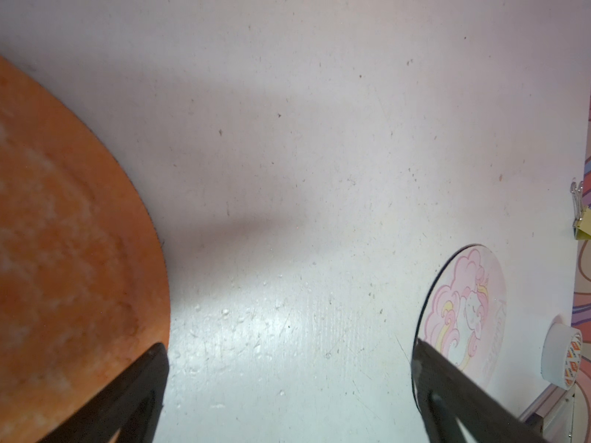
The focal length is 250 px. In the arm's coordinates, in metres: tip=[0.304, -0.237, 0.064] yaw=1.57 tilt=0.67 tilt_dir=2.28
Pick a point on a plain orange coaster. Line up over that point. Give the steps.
Plain orange coaster: at (27, 249)
Going straight down, the gripper lands at: (241, 311)
Error right in the image ≈ -0.082 m
Error up in the image ≈ 0.040 m
Image right, in the arm's axes = (cos(yaw), sin(yaw)) = (cos(1.57), sin(1.57)) = (0.001, 1.000)
Image up, in the arm's axes = (-sin(yaw), cos(yaw)) = (-1.000, 0.001)
Move = error right × image right + error up × image up = -0.082 × (0.001, 1.000) + 0.040 × (-1.000, 0.001) = (-0.040, -0.082) m
New position = tip + move = (0.304, -0.237) + (-0.040, -0.082) = (0.264, -0.319) m
Length of the move = √((-0.040)² + (-0.082)²) = 0.091 m
Lined up before moving (within 0.02 m)? 0.091 ≥ 0.02, so no
